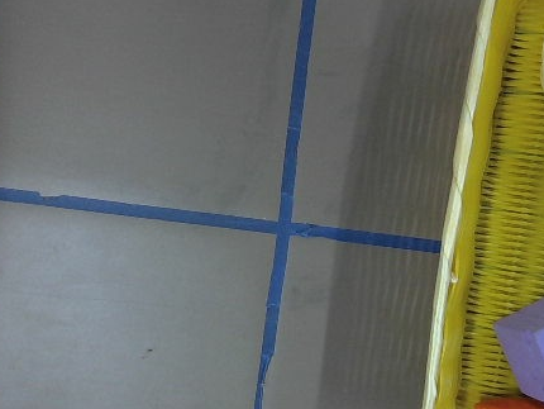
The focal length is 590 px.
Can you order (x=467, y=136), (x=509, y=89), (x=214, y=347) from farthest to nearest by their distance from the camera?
(x=214, y=347), (x=509, y=89), (x=467, y=136)

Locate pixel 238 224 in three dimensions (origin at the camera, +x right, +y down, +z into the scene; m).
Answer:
(-0.026, 0.016, 0.454)

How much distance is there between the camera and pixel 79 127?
1.506ft

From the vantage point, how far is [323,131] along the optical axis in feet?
1.463

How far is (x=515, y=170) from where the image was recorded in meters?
0.431

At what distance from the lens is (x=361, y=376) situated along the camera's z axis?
1.488 ft

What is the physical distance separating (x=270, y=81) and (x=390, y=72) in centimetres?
9.0

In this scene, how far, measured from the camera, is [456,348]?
414 mm

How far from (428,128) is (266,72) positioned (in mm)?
128

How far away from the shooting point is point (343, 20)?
0.441 m

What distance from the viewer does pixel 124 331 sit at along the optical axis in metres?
0.465

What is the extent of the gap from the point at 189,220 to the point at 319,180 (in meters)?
0.105

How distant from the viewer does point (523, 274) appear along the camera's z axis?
0.433 meters

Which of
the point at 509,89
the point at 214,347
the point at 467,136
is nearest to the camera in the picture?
the point at 467,136

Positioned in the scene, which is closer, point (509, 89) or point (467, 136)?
point (467, 136)

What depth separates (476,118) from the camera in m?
0.379

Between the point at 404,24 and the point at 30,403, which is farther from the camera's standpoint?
the point at 30,403

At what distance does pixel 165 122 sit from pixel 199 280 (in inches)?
4.86

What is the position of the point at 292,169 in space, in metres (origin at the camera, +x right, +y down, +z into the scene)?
(0.016, -0.027, 0.449)

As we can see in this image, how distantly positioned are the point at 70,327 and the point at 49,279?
0.041 m

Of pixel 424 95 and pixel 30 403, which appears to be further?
pixel 30 403

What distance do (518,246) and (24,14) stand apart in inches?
16.09

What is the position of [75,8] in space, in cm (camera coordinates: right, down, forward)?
(-14.5, -14.5, 45.5)
